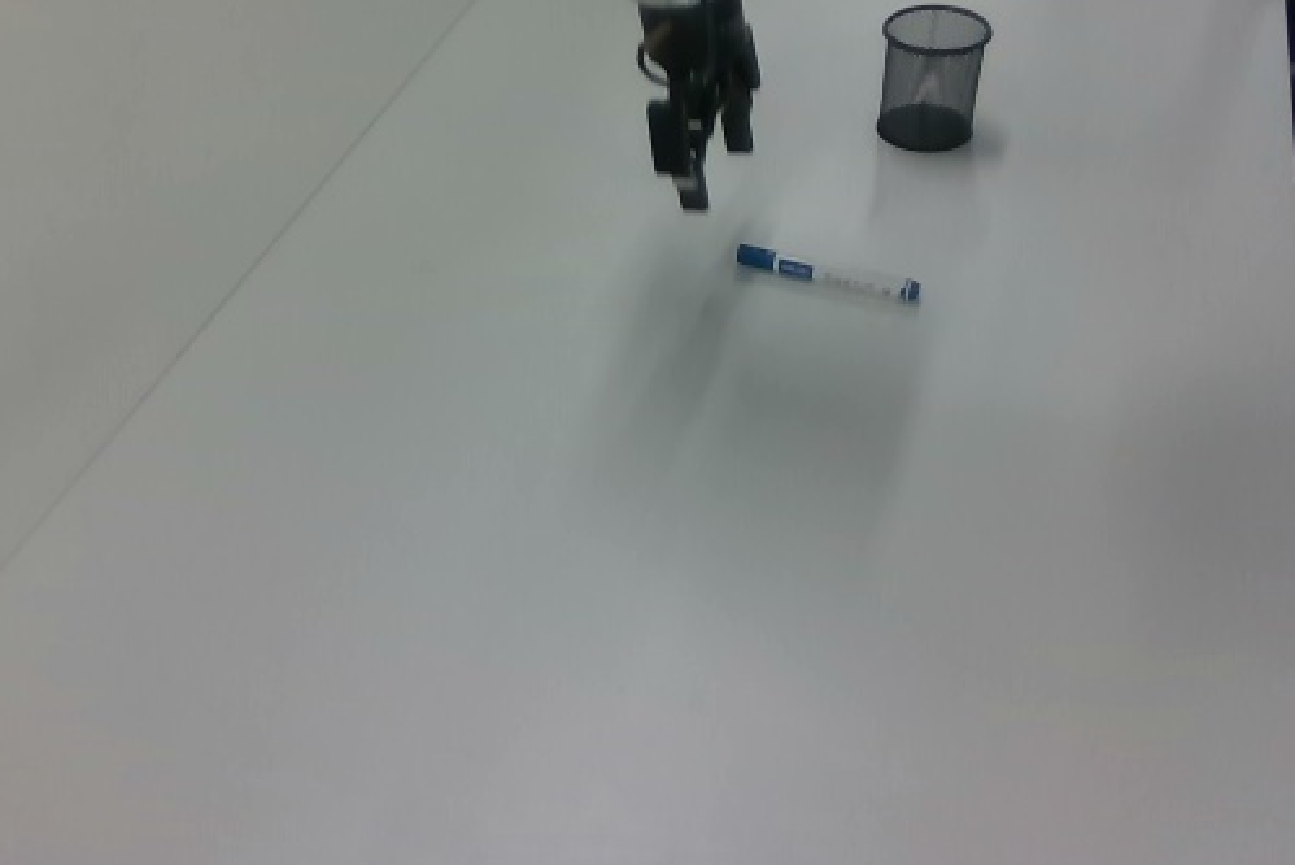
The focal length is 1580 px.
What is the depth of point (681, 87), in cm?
116.0
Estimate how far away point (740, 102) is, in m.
1.232
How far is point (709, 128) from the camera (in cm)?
117.3
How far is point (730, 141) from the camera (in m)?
1.265
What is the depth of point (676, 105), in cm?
113.7
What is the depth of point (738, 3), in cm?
114.4
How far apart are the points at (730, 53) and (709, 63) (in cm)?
1.8
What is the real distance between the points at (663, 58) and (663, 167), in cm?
7.9
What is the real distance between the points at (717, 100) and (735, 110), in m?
0.078
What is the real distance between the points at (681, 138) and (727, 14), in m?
0.094
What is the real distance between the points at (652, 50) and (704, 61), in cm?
4.0
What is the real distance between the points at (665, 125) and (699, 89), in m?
0.043
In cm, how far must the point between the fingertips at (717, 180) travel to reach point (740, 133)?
4.7
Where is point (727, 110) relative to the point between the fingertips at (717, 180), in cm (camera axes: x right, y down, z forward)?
1.0, -5.6, 1.1
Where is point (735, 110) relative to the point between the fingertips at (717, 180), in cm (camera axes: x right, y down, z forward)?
1.5, -5.6, 0.7
